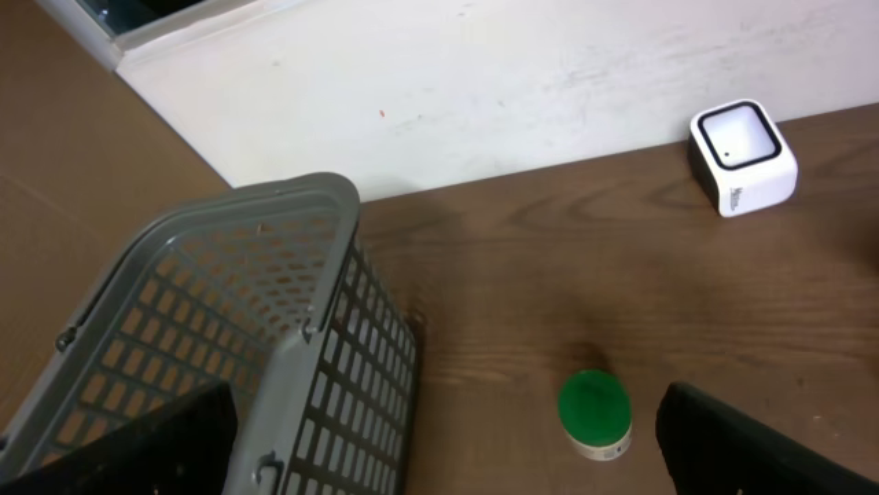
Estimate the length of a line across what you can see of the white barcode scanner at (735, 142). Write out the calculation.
Real size: about 13.5 cm
Edge pixels: (723, 105), (757, 208)
Apparent size = sqrt((757 - 723)^2 + (208 - 105)^2) = 108 px
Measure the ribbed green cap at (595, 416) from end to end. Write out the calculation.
Real size: about 6.8 cm
Edge pixels: (595, 370), (595, 446)
Apparent size = 446 - 370 = 76 px
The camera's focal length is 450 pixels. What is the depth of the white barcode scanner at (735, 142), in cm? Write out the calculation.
Distance from the camera = focal length * real size / apparent size = 450 * 13.5 / 108 = 56.2 cm
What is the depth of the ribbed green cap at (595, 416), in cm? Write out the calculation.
Distance from the camera = focal length * real size / apparent size = 450 * 6.8 / 76 = 40.3 cm
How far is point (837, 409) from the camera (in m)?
0.415
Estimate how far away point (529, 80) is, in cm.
61.0
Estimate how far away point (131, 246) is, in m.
0.474
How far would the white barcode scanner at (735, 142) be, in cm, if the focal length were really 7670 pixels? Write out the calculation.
Distance from the camera = focal length * real size / apparent size = 7670 * 13.5 / 108 = 958.8 cm
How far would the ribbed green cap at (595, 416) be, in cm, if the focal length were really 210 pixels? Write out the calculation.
Distance from the camera = focal length * real size / apparent size = 210 * 6.8 / 76 = 18.8 cm
